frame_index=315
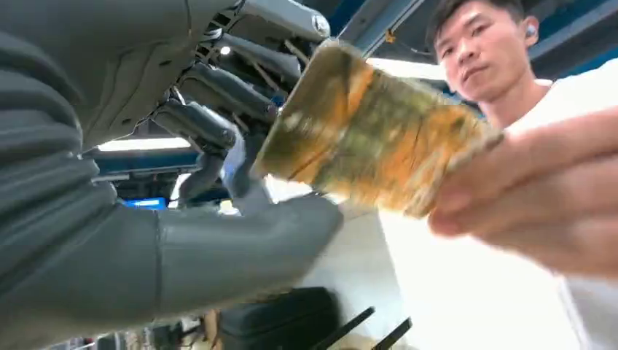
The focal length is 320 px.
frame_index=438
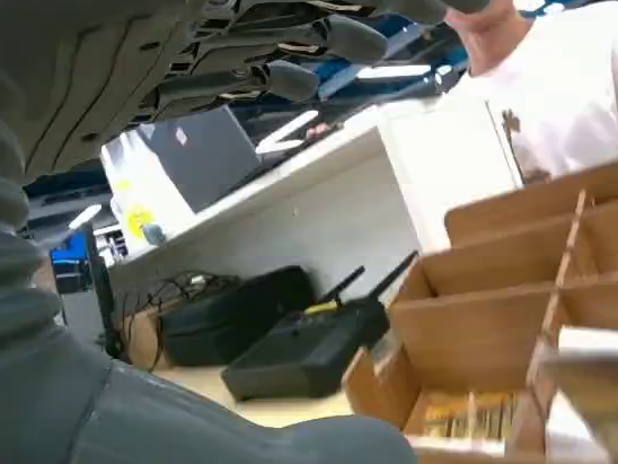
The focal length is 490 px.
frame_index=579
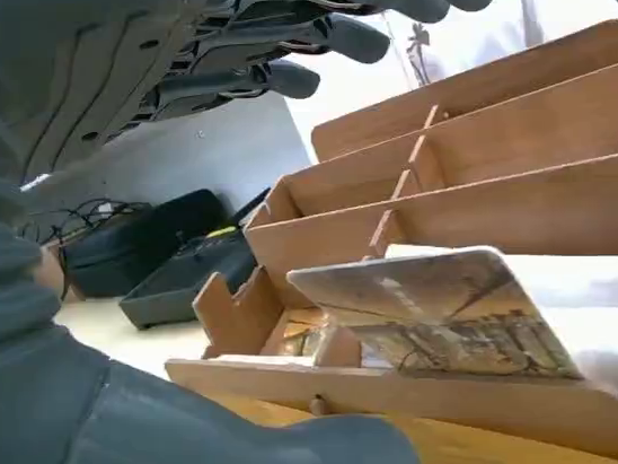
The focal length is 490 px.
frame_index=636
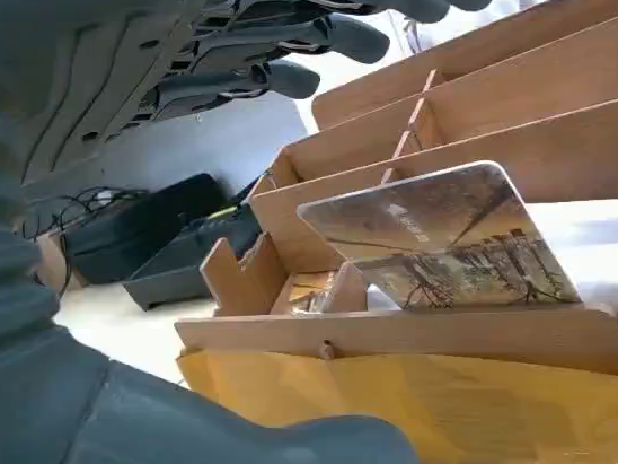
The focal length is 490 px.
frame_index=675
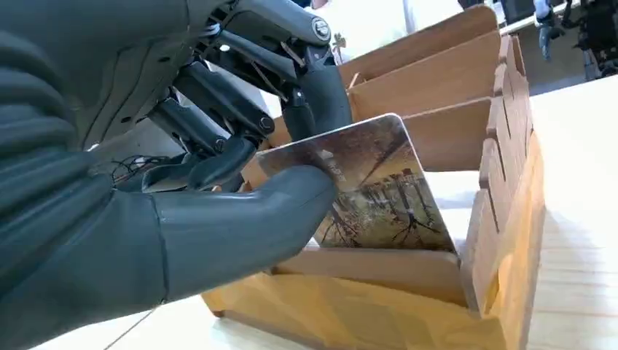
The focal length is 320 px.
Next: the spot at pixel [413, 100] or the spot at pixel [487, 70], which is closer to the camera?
The spot at pixel [487, 70]
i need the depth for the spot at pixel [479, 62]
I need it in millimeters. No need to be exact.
Roughly 200 mm
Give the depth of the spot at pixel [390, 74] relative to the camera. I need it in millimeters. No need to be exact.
Roughly 228 mm
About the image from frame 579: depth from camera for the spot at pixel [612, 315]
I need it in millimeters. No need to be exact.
Roughly 124 mm
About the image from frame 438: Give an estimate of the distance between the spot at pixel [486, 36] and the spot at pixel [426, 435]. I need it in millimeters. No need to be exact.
Roughly 744 mm
